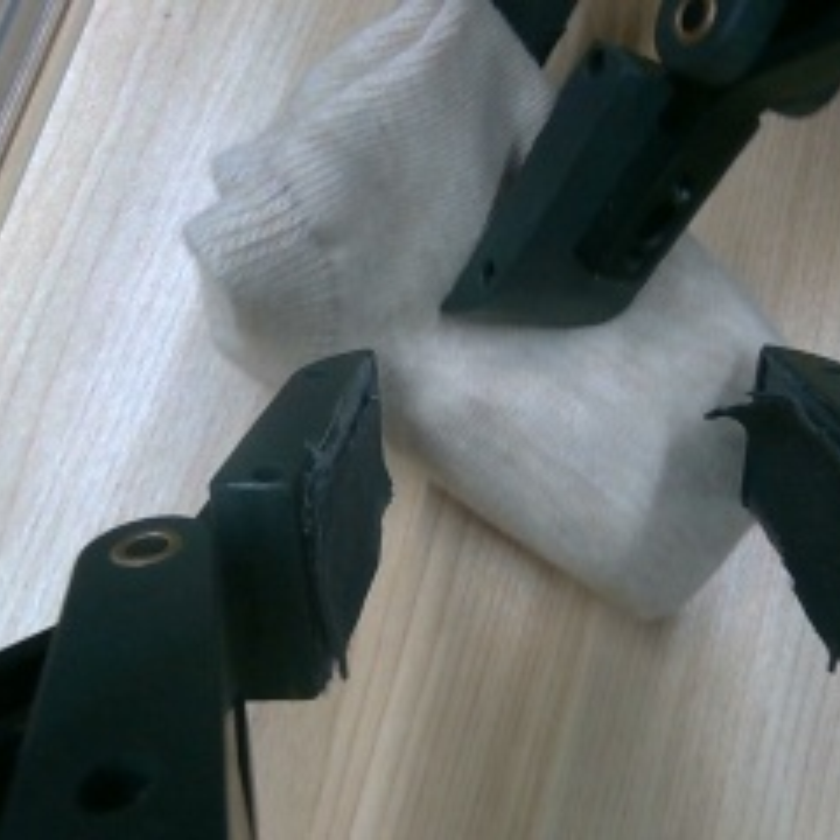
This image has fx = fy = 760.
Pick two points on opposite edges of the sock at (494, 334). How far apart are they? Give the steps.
Real size ≈ 7.7 cm
Endpoints: (291, 103), (709, 579)
Apparent size = √((709 - 291)² + (579 - 103)²) = 633 px
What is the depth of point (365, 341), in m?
0.091
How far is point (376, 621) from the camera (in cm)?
11.8
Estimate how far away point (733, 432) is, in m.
0.101
